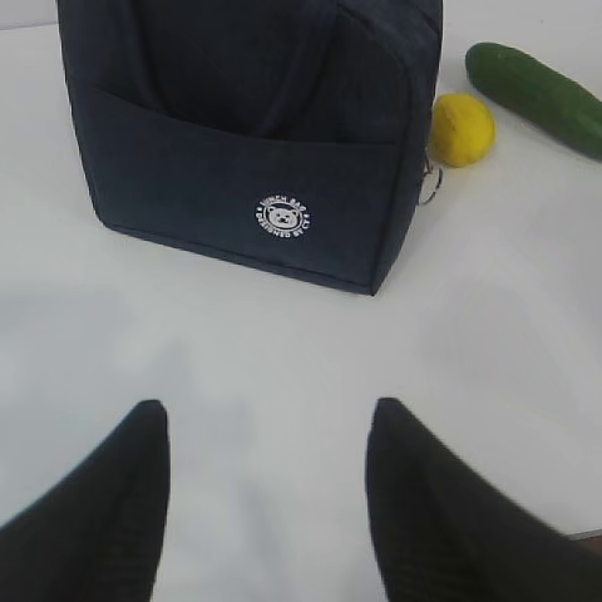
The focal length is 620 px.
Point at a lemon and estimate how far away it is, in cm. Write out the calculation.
Location: (462, 128)
Edge pixels: (462, 93), (462, 166)
Size in pixels = 166 - 93 = 73 px
True size ≈ 6.0 cm
Depth = focal length · true size / size in pixels = 620 · 6.0 / 73 = 51.0 cm
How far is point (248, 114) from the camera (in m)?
0.346
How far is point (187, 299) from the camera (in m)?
0.432
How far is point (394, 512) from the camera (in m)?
0.097
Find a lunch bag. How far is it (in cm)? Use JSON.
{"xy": [243, 126], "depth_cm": 35.2}
